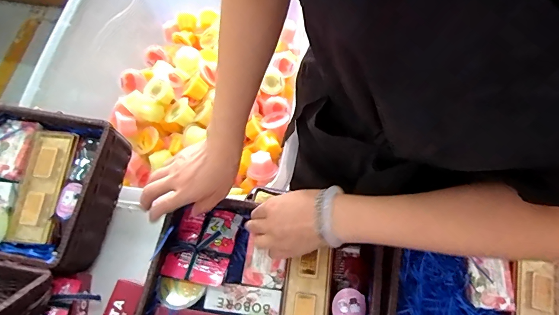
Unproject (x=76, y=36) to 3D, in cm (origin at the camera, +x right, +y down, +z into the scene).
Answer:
(-42.1, -25.1, 73.3)

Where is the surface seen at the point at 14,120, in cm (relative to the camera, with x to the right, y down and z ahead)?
(-41.1, -5.8, 54.7)

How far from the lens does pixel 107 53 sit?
0.83 meters

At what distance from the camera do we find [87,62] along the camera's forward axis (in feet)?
2.54

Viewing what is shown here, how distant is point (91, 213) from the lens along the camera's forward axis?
0.49 metres

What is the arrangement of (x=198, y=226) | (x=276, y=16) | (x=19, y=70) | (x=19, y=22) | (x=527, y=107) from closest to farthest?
(x=527, y=107)
(x=276, y=16)
(x=198, y=226)
(x=19, y=70)
(x=19, y=22)

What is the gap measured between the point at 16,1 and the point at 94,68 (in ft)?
4.53

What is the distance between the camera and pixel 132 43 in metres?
0.89

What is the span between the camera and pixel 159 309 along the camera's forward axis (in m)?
0.46

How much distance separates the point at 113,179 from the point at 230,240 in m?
0.20

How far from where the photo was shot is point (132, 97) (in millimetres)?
796

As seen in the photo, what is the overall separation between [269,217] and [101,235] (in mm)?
283

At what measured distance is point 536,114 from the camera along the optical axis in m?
0.15

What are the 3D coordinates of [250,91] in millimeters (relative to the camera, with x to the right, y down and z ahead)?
(-34, -80, 419)

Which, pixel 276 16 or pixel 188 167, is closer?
pixel 276 16

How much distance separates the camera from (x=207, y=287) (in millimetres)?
466

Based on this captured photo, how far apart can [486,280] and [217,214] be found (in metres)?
0.39

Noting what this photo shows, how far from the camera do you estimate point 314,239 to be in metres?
0.39

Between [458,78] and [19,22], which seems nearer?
[458,78]

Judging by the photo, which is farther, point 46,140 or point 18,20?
point 18,20

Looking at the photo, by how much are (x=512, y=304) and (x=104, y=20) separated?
0.94 metres

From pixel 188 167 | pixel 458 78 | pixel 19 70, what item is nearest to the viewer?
pixel 458 78

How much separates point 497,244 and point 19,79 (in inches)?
70.48
